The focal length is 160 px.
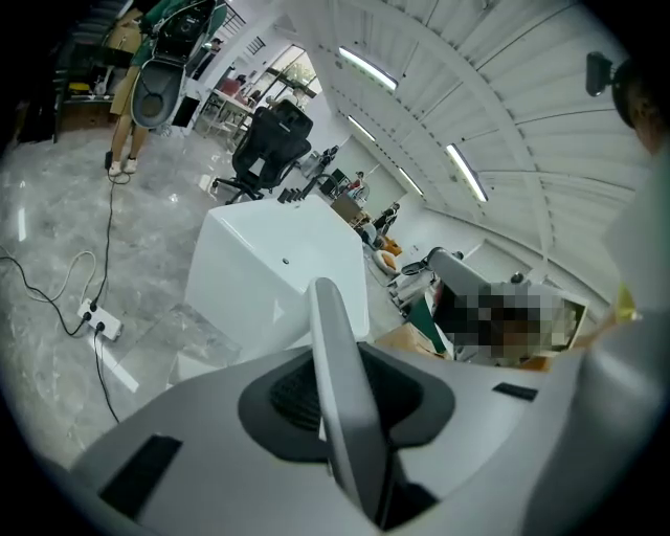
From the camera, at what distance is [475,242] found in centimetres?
312.0

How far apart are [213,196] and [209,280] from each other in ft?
4.123

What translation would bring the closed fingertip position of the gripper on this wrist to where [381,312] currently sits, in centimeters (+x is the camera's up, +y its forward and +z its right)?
(-67.2, 234.3, 70.6)

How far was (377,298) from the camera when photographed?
2.708m

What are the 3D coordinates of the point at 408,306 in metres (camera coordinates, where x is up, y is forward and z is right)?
(-0.793, 3.040, 1.466)

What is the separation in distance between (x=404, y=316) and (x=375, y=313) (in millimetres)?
1105

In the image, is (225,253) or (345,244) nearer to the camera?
(225,253)

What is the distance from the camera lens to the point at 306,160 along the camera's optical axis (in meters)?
5.507

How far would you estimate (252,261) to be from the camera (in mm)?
459

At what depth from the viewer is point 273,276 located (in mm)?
476

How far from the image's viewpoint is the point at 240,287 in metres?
0.509

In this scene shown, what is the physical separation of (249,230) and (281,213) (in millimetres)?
304

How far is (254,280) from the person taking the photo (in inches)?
19.16

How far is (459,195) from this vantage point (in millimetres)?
3246

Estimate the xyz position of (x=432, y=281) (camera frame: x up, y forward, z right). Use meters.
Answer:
(-0.264, 2.843, 1.885)

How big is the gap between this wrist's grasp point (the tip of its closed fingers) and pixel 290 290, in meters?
0.414

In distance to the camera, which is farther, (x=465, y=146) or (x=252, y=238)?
(x=465, y=146)

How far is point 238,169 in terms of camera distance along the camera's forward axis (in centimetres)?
110.6

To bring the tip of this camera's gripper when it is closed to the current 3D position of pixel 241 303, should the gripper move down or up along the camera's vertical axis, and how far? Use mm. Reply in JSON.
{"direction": "down", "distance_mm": 82}

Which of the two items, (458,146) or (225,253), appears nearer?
(225,253)

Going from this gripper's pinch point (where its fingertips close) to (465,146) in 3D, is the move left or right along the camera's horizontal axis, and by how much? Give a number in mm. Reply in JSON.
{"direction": "right", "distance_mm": 2132}

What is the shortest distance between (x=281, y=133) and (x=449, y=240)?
182.61 inches

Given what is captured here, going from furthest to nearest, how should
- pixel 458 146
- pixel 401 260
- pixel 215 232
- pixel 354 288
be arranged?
pixel 401 260, pixel 458 146, pixel 354 288, pixel 215 232

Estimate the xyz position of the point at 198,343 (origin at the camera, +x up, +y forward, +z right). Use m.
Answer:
(-0.382, 0.593, -0.694)

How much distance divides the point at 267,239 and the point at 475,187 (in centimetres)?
326.2

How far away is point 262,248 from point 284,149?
105.6 centimetres

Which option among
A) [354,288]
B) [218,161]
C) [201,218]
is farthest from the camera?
[218,161]
